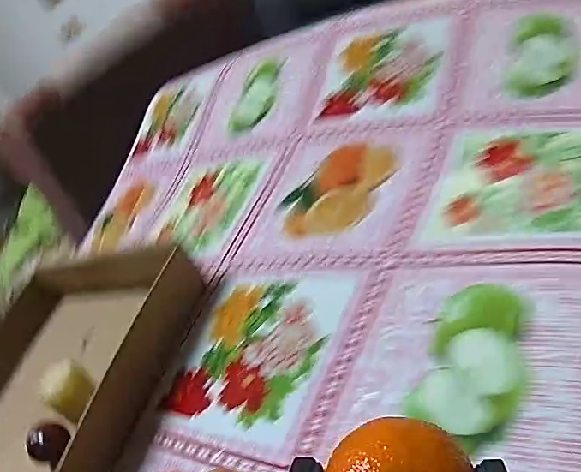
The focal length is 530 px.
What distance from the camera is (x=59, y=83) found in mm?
1292

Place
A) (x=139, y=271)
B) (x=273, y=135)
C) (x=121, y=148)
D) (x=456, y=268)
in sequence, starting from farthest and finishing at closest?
(x=121, y=148)
(x=273, y=135)
(x=139, y=271)
(x=456, y=268)

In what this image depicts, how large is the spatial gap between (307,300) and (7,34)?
309.4 cm

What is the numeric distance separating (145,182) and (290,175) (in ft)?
0.63

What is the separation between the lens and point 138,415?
28.0 centimetres

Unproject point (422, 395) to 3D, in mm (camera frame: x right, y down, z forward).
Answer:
(52, 63, 199)

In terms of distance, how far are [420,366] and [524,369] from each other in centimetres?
4.5

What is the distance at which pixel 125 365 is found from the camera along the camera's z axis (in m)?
0.27

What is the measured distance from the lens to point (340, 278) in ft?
0.91

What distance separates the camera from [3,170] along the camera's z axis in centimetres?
306.5

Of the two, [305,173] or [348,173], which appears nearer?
[348,173]

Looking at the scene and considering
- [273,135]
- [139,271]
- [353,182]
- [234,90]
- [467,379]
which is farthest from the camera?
[234,90]

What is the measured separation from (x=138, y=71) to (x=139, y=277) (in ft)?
4.16

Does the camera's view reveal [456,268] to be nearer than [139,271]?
Yes

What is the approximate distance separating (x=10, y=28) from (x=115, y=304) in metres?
2.90

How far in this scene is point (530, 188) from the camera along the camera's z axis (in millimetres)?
257

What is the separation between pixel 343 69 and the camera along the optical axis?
0.42 m

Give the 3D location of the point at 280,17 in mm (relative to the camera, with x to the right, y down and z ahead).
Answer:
(-55, -680, 1549)

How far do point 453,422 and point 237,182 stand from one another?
279 millimetres

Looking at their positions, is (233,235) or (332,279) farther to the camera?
(233,235)

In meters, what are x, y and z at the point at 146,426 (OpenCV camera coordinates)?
(-0.082, 0.100, 0.272)

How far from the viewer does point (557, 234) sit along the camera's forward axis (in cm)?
22.4

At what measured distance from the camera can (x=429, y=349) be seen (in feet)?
0.70
